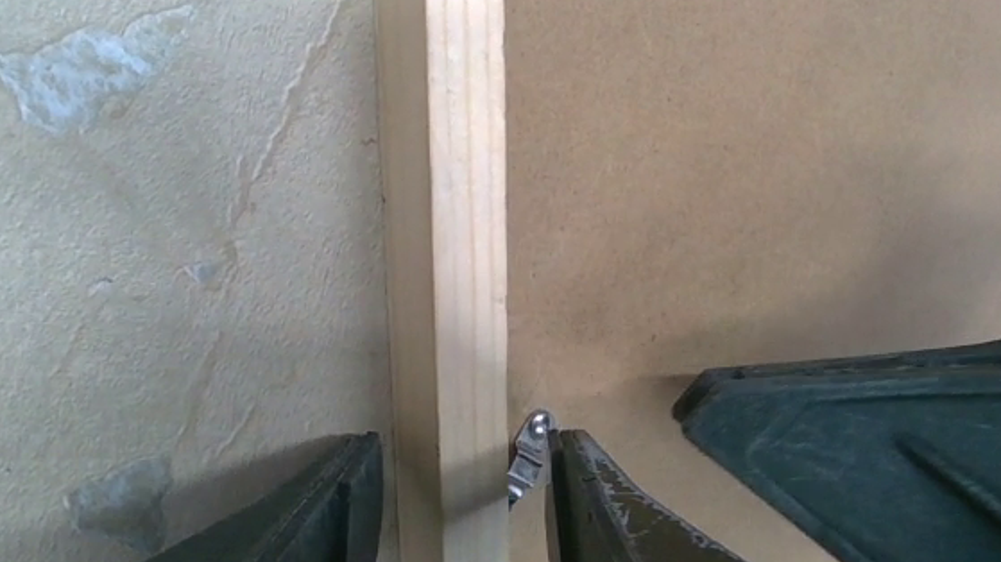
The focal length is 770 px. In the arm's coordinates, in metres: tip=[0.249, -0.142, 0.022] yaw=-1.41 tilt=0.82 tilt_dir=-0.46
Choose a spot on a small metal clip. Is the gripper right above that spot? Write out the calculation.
Small metal clip: at (518, 478)
Where the gripper would land: (465, 447)
Error right in the picture ~ 0.016 m
Error up in the picture ~ -0.012 m
Picture right, in the arm's axes = (cos(yaw), sin(yaw)) = (cos(-1.41), sin(-1.41)) = (0.160, -0.987)
Picture up, in the arm's axes = (-sin(yaw), cos(yaw)) = (0.987, 0.160)
Move = error right * picture right + error up * picture up = 0.016 * (0.160, -0.987) + (-0.012) * (0.987, 0.160) = (-0.009, -0.018) m
Goal = tip + move = (0.249, -0.142) + (-0.009, -0.018) = (0.240, -0.160) m
Length of the move = sqrt((-0.009)**2 + (-0.018)**2) = 0.02012 m
Lined up (within 0.02 m)? 0.02012 >= 0.02, so no
